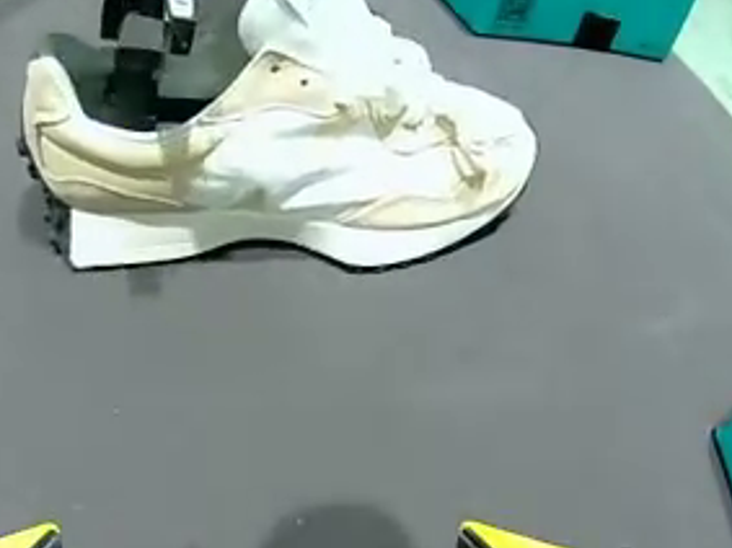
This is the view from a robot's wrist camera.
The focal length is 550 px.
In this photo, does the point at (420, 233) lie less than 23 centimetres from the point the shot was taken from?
No.
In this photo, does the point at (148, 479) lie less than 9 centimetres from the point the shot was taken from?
No.
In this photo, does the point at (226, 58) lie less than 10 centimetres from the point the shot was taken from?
No.
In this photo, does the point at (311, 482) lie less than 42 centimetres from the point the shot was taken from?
Yes.
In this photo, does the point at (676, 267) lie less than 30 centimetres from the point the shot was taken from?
No.
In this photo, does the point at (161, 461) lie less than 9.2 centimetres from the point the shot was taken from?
No.
